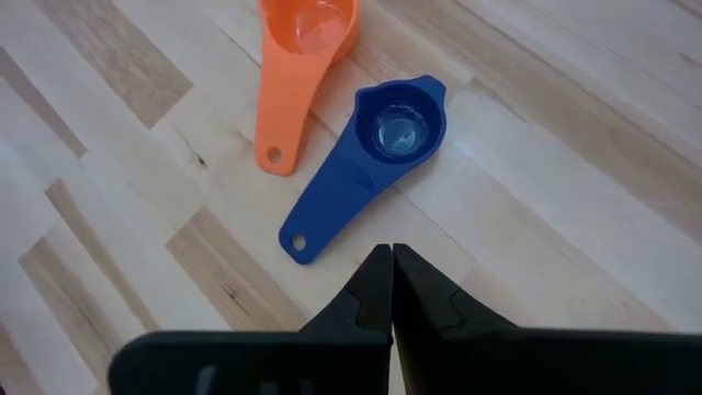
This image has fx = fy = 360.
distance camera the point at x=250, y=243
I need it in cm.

22.7 cm

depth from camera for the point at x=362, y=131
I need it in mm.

214 mm

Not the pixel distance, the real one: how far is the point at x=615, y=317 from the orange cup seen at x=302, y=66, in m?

0.222 m

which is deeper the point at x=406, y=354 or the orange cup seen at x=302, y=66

The orange cup seen at x=302, y=66

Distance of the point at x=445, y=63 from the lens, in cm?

23.0 cm

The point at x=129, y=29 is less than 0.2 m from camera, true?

No

